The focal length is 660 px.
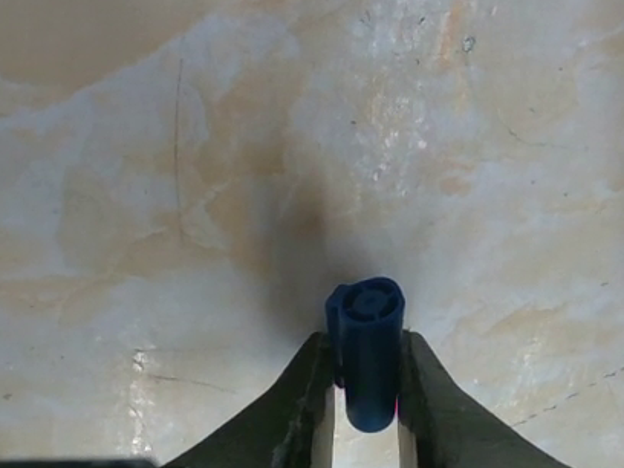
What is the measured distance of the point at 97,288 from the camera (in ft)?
0.429

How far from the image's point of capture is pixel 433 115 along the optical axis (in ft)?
0.412

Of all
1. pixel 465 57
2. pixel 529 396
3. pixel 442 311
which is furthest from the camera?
pixel 529 396

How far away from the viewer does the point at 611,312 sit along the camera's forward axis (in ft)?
0.549

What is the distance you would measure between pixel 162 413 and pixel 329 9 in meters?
0.095

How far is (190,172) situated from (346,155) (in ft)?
0.095

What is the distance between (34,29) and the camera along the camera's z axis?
4.09 inches

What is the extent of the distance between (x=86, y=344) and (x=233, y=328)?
30mm

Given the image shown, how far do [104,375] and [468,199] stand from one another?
0.085 m

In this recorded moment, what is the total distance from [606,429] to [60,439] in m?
0.155

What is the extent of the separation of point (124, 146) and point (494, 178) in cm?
7.3

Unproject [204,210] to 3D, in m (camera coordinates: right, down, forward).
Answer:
(-0.020, -0.004, 0.127)

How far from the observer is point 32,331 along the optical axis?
0.436ft

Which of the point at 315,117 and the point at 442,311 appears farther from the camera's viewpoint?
the point at 442,311

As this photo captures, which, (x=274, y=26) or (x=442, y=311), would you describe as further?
(x=442, y=311)

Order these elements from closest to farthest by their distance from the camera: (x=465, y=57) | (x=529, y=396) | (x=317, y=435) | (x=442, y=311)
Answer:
(x=317, y=435) → (x=465, y=57) → (x=442, y=311) → (x=529, y=396)

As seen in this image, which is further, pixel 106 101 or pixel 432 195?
pixel 432 195

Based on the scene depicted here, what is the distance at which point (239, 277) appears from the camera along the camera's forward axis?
13.6cm

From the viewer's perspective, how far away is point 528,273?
153 millimetres

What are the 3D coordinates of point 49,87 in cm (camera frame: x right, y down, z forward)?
(-4.1, -2.3, 10.9)

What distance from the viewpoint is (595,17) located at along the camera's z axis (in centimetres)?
12.2

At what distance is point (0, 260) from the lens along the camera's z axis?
123 millimetres

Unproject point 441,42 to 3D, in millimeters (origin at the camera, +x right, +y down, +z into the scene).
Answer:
(23, -34, 118)
